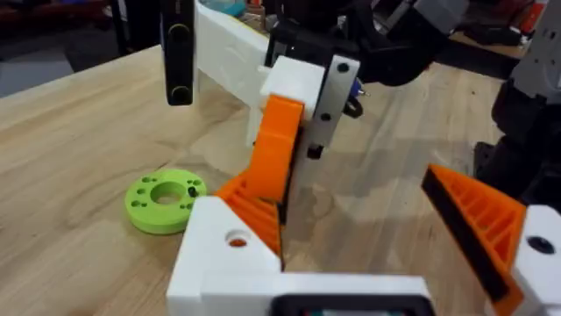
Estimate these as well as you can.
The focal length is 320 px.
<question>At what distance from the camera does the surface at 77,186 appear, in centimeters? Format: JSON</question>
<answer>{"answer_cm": 38.0}</answer>
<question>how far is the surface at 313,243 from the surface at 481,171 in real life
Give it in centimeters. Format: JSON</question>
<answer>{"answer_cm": 29.3}</answer>
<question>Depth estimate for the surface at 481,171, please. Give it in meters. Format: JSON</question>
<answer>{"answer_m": 0.467}</answer>
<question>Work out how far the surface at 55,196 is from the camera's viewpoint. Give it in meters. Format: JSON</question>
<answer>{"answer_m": 0.364}</answer>
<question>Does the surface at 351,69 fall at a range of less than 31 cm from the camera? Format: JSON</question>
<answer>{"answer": true}</answer>
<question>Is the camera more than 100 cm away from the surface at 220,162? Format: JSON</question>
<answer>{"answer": false}</answer>
